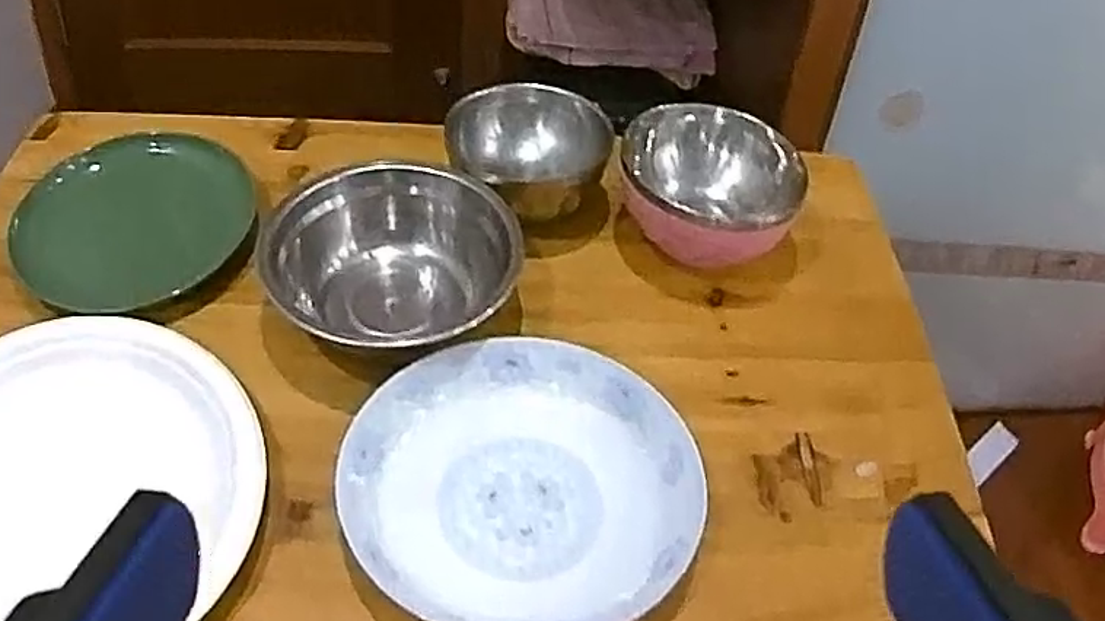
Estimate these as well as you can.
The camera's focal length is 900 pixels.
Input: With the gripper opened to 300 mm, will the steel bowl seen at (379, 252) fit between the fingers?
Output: Yes.
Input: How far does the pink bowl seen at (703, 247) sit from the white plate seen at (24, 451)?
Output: The white plate seen at (24, 451) and the pink bowl seen at (703, 247) are 418 mm apart.
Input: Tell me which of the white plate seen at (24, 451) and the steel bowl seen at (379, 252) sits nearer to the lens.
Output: For the white plate seen at (24, 451) versus the steel bowl seen at (379, 252), closer to the camera is the white plate.
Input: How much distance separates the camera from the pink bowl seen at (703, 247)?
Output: The pink bowl seen at (703, 247) lies at roughly 541 mm from the camera.
